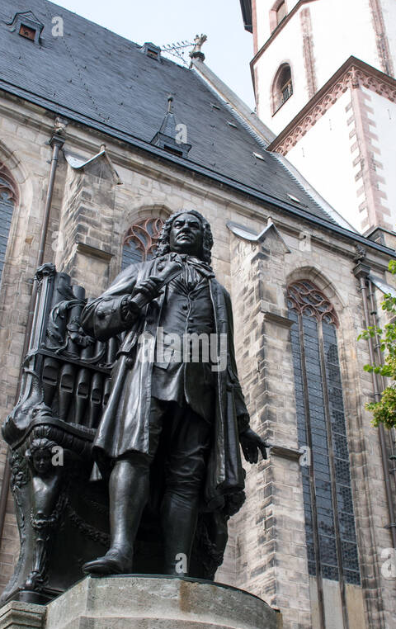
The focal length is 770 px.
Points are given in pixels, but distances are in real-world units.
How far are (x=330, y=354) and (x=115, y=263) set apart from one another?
5.40 meters

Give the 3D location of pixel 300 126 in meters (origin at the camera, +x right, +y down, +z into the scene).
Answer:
(3.30, -6.00, 25.70)

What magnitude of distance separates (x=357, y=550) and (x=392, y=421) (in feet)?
17.5

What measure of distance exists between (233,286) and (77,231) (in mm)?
3916

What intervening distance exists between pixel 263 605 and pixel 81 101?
16041 millimetres

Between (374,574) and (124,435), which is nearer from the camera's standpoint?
(124,435)

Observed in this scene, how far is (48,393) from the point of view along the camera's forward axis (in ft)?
13.1

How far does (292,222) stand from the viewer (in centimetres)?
1805

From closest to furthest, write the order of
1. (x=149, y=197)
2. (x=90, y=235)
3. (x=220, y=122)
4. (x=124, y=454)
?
(x=124, y=454) < (x=90, y=235) < (x=149, y=197) < (x=220, y=122)

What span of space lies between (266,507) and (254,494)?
17.3 inches

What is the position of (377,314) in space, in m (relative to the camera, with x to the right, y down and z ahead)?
(4.01, 0.01, 17.49)

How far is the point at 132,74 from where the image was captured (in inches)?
896

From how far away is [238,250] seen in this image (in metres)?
15.6

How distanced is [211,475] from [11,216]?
36.2 feet

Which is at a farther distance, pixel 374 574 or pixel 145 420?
pixel 374 574

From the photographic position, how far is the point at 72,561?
12.1 ft

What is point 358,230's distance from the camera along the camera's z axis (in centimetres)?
2115

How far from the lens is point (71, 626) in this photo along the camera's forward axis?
2.79m

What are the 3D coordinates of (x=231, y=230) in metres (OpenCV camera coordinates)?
(0.68, -1.69, 16.08)

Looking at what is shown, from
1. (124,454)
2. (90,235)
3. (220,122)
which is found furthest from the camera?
(220,122)

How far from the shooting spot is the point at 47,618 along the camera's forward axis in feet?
10.2

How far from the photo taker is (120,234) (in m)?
14.9
